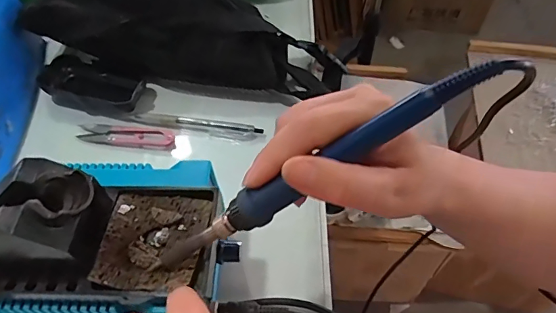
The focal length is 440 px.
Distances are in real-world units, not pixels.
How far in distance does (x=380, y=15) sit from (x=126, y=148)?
3.929ft

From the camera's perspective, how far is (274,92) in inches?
18.77

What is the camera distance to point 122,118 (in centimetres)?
45.9

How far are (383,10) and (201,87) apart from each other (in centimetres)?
110.3

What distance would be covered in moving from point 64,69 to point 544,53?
84.3cm

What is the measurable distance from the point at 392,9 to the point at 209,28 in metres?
1.146

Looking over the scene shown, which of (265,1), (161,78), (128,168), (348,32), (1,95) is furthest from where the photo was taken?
(348,32)

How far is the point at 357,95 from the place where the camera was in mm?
228

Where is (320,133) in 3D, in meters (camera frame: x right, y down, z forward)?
(0.021, -0.011, 0.217)

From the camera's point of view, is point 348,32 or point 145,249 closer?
point 145,249

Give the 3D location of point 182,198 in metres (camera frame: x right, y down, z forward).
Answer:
(-0.064, 0.029, 0.297)

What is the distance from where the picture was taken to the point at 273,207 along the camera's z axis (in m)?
0.233

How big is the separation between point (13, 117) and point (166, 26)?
0.175 m

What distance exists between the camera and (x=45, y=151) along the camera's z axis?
1.454ft

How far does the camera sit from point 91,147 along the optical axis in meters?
0.444

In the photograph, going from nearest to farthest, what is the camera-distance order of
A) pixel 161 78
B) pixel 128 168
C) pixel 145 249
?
pixel 145 249 → pixel 128 168 → pixel 161 78

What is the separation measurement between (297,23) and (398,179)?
407 mm

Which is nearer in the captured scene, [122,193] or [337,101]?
[337,101]

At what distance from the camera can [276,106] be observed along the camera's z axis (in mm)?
479

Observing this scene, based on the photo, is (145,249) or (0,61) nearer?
(145,249)

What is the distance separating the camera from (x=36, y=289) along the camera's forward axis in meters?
0.260

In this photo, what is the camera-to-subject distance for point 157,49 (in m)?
0.461

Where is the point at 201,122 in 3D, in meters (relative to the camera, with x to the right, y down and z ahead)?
(-0.080, -0.035, 0.459)
